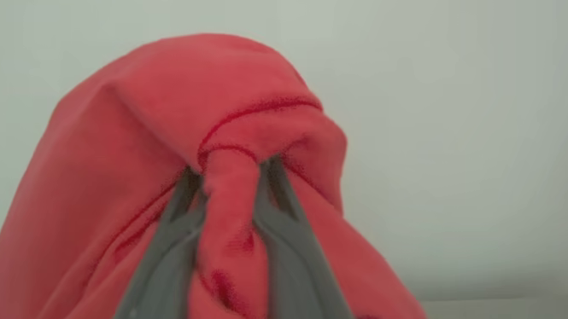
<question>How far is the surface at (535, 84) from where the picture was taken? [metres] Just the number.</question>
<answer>0.592</answer>
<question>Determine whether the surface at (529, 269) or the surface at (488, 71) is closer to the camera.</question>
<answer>surface at (488, 71)</answer>
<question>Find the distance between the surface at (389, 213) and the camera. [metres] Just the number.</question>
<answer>0.648</answer>
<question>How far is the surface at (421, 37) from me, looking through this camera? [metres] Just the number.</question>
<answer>0.517</answer>
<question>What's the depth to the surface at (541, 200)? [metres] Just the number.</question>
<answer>0.723</answer>
